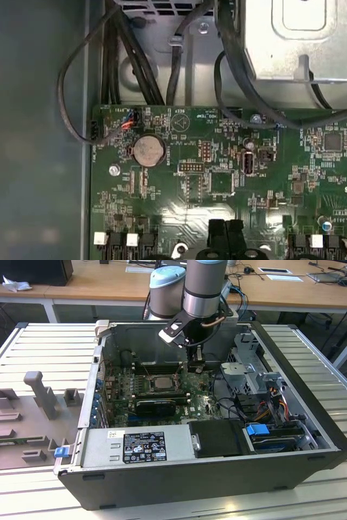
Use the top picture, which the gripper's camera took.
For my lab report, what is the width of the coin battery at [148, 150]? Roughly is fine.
2 cm
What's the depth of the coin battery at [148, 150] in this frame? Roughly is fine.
Looks like 20 cm.
